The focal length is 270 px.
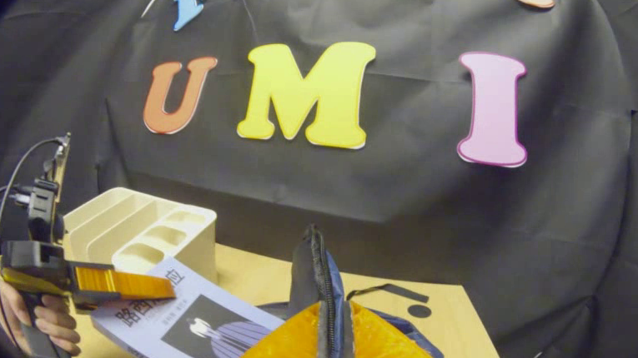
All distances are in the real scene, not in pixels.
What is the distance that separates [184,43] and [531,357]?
1714 millimetres

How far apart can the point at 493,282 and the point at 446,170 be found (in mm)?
368

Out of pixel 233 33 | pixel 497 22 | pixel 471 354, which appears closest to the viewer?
pixel 471 354

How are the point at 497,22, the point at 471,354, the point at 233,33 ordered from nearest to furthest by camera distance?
the point at 471,354
the point at 497,22
the point at 233,33

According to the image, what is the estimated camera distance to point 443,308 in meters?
0.524

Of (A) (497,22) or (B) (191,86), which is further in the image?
(B) (191,86)

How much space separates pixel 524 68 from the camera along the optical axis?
0.448 metres

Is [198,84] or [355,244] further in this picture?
[198,84]

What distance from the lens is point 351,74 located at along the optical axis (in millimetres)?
625

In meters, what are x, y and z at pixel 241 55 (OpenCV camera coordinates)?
(-0.236, -0.433, 0.737)

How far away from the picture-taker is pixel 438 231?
59.1 cm

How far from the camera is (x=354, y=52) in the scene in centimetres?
62.1

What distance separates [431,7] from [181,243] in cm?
84.9

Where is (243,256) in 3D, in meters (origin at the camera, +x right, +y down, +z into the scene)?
(-0.219, 0.246, 0.734)

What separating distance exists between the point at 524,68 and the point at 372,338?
0.677 m

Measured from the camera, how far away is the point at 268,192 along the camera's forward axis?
2.303 feet

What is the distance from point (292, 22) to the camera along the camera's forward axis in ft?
2.225

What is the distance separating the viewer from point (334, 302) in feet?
0.432

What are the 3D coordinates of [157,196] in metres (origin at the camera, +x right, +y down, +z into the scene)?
(-0.572, 0.052, 0.848)

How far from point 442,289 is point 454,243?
0.155 meters

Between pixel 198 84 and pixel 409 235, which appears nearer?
pixel 409 235

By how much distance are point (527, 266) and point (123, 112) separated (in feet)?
5.028

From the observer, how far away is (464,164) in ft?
1.739
